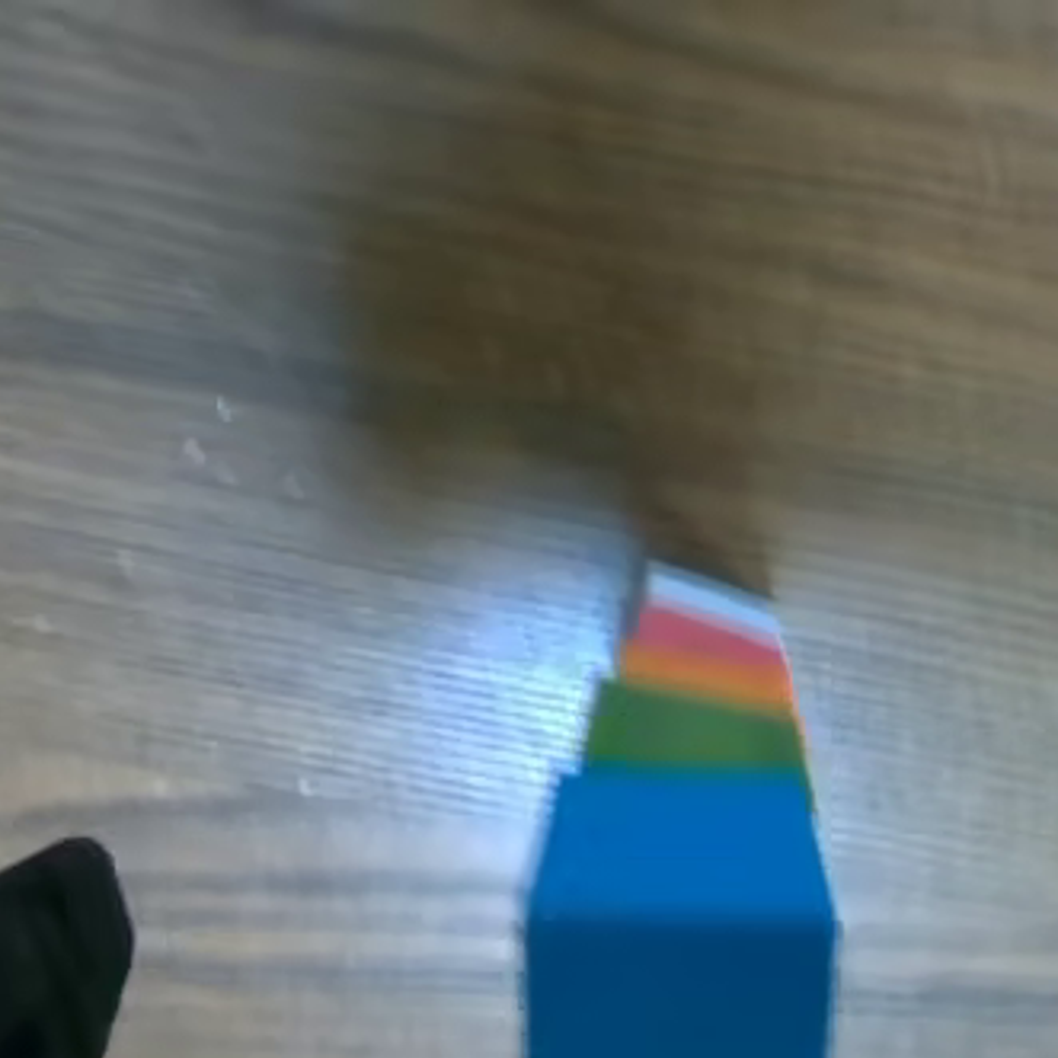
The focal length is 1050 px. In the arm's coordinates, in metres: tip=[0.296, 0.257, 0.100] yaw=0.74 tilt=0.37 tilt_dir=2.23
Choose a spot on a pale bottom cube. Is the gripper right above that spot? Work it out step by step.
Pale bottom cube: pixel (717, 599)
Spot straight below the gripper: (655, 621)
Gap right in the picture ≈ 0.011 m
Gap up in the picture ≈ 0.001 m
Picture right, in the arm's axes = (cos(yaw), sin(yaw)) = (cos(0.74), sin(0.74)) = (0.738, 0.674)
Picture up, in the arm's axes = (-sin(yaw), cos(yaw)) = (-0.674, 0.738)
Move = gap right · picture right + gap up · picture up = 0.011 · (0.738, 0.674) + 0.001 · (-0.674, 0.738) = (0.007, 0.008) m
New position = tip + move = (0.296, 0.257) + (0.007, 0.008) = (0.303, 0.265) m
Length of the move = √(0.007² + 0.008²) = 0.011 m
Lined up (within 0.02 m)? 0.011 < 0.02, so yes
